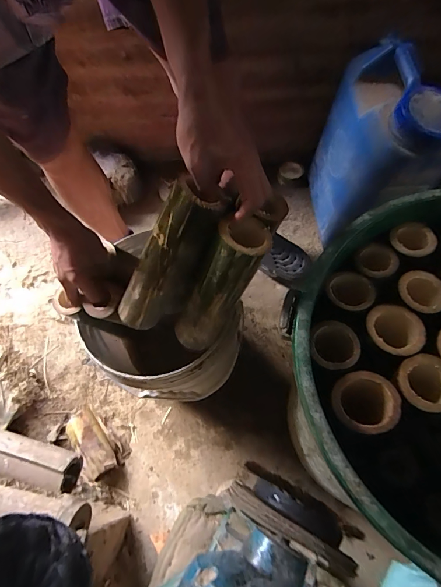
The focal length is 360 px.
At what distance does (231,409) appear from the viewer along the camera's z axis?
2.908ft

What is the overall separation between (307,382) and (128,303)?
0.272 metres

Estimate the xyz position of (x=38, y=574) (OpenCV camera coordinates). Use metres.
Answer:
(-0.170, 0.262, 0.333)

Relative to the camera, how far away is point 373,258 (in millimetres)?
489

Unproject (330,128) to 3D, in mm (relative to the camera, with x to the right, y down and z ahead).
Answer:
(272, -408, 885)

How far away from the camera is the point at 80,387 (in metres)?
0.945

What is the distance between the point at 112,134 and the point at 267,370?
811 millimetres

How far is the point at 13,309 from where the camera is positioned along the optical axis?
106.1cm

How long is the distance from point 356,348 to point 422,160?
0.436 metres

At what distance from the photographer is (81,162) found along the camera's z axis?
0.703m

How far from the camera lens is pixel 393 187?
728 millimetres

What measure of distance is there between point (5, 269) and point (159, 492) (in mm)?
839

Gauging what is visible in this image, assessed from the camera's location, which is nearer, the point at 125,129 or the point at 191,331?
the point at 191,331

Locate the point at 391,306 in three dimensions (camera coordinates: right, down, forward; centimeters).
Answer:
(21.3, 1.6, 44.6)

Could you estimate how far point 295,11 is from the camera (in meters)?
0.792

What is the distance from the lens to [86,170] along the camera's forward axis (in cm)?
71.6

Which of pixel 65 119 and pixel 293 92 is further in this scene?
pixel 293 92

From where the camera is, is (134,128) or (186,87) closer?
(186,87)

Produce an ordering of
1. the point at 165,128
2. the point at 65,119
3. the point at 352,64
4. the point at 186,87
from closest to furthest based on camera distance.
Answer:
the point at 186,87, the point at 65,119, the point at 352,64, the point at 165,128

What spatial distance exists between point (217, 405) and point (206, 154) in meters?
0.677

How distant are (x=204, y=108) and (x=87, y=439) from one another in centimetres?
76.3

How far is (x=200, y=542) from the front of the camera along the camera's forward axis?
488 mm

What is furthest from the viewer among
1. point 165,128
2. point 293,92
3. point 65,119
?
point 165,128
